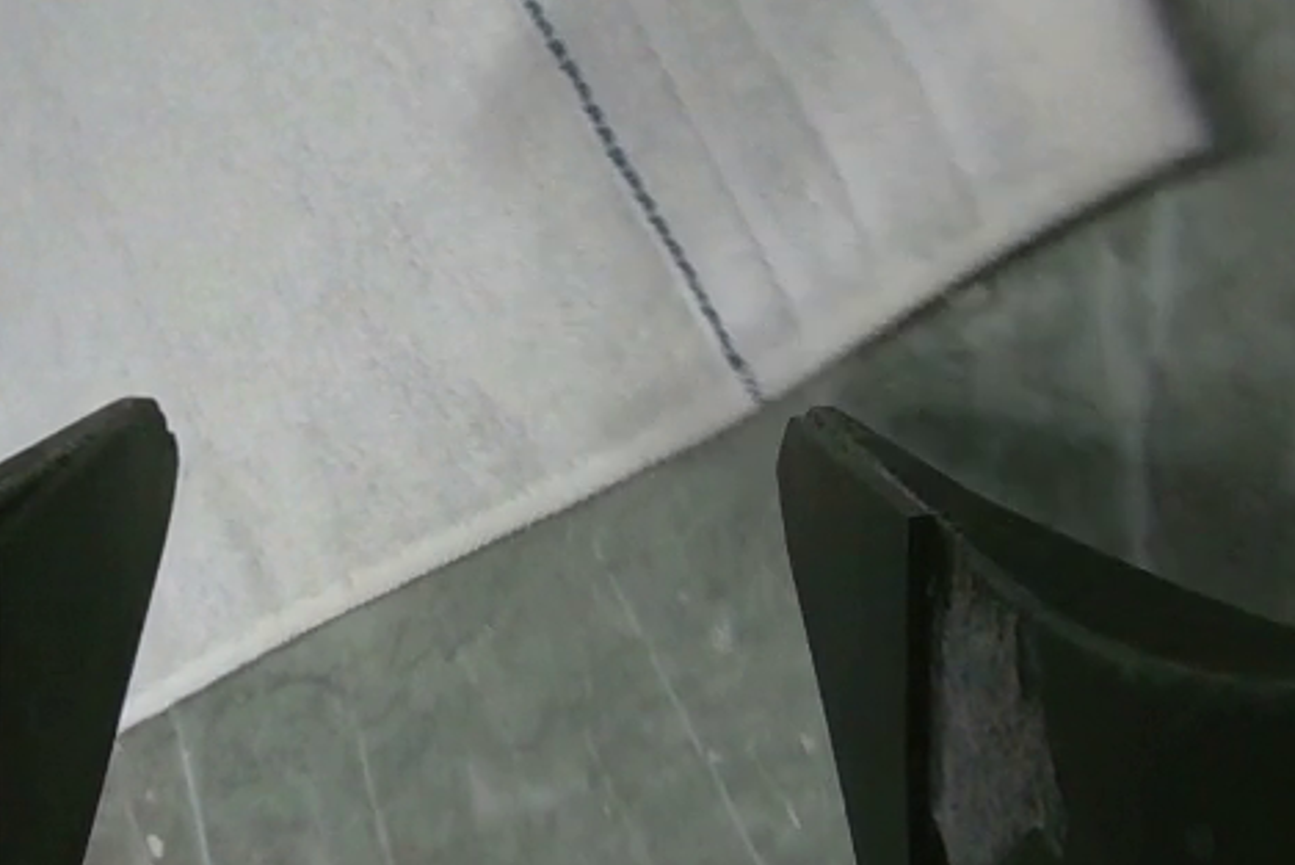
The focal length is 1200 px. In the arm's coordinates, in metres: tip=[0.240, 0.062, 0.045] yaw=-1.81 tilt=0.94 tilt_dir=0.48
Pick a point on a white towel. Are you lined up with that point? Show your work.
White towel: at (415, 29)
Where the gripper would land if it went straight down: (655, 371)
Error right in the image ≈ -0.049 m
Error up in the image ≈ 0.049 m
Image right, in the arm's axes = (cos(yaw), sin(yaw)) = (cos(-1.81), sin(-1.81)) = (-0.237, -0.972)
Image up, in the arm's axes = (-sin(yaw), cos(yaw)) = (0.972, -0.237)
Move = error right * image right + error up * image up = -0.049 * (-0.237, -0.972) + 0.049 * (0.972, -0.237) = (0.059, 0.036) m
Target = tip + move = (0.240, 0.062) + (0.059, 0.036) = (0.299, 0.098) m
Distance to move = sqrt(0.059^2 + 0.036^2) = 0.069 m
Lined up (within 0.02 m)? 0.069 >= 0.02, so no
